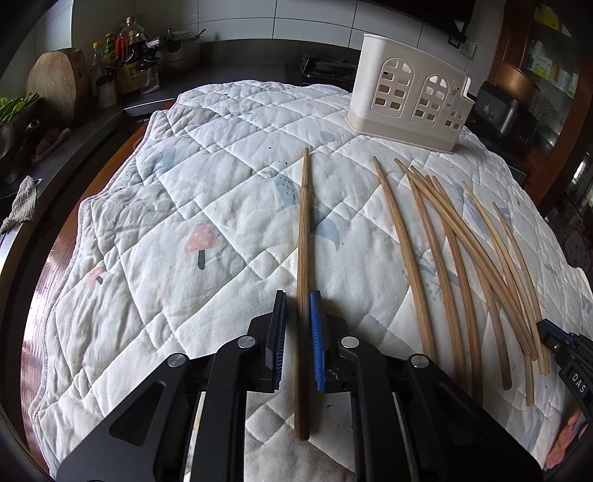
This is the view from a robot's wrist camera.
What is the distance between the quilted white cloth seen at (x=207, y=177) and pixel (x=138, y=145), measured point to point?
~15.7 centimetres
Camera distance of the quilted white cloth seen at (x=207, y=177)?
~19.2 centimetres
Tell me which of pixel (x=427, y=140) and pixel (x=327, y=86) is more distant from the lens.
pixel (x=327, y=86)
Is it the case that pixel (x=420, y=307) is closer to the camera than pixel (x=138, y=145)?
yes
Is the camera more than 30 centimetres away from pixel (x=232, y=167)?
no
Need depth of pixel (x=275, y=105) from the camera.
~32.2 centimetres
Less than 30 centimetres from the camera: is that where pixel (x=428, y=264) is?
yes
